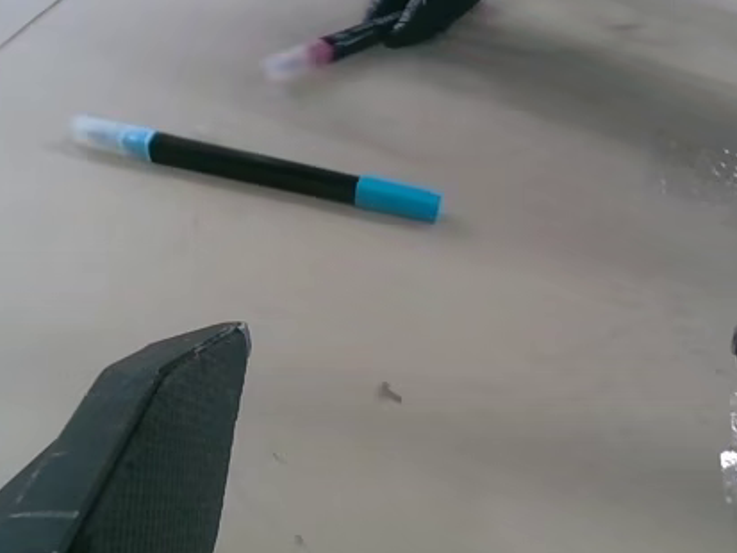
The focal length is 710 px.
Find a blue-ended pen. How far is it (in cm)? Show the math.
Position in the image: (138, 141)
Edges: (71, 128), (439, 207)
Apparent size = √((439 − 71)² + (207 − 128)²) = 376 px
Real size ≈ 14.5 cm
Distance = focal length × real size ÷ apparent size = 710 × 14.5 ÷ 376 = 27.4 cm
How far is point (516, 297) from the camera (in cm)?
25.1
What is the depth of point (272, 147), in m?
0.28
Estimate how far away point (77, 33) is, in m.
0.31
